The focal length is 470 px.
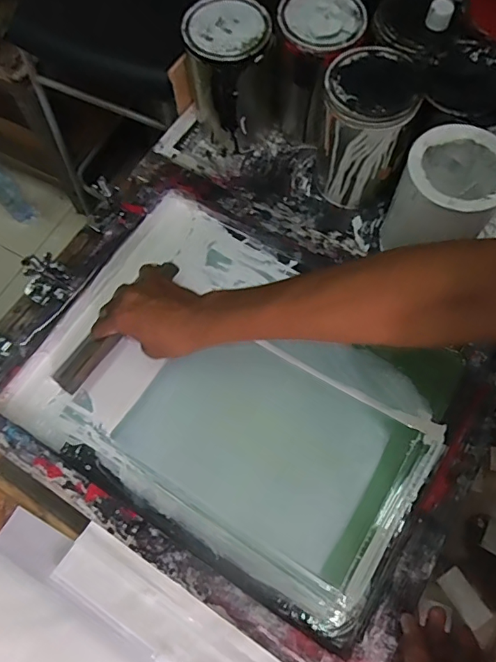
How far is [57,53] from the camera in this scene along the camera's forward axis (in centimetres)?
89.9

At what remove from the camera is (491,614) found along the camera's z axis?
46.3cm

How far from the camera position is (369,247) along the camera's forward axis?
2.027ft

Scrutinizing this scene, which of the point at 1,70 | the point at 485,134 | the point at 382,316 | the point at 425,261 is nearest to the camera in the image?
the point at 425,261

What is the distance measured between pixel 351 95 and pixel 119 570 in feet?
1.817

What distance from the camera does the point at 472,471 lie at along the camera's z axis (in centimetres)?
44.9

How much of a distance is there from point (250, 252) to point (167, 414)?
0.757 feet

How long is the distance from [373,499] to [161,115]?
2.647 ft

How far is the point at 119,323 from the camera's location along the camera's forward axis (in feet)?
1.534

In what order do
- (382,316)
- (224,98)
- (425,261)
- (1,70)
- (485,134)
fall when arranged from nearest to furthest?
(425,261) → (382,316) → (485,134) → (224,98) → (1,70)

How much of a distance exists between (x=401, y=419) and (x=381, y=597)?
17.8 centimetres

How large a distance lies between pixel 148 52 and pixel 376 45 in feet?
2.310

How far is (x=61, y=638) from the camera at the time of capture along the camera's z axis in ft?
1.501

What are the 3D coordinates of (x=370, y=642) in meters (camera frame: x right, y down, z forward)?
(0.107, 0.273, 0.398)

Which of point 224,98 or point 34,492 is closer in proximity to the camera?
point 34,492

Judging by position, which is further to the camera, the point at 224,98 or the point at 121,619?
the point at 224,98

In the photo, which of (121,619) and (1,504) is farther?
(1,504)

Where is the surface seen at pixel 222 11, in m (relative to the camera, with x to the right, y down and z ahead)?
(-0.030, -0.380, 0.574)

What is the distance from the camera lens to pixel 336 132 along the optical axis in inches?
21.22

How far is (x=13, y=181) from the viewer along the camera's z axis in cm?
147.8

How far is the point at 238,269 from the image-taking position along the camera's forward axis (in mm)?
601

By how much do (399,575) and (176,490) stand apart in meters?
0.235

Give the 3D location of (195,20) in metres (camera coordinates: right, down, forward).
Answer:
(-0.061, -0.368, 0.572)
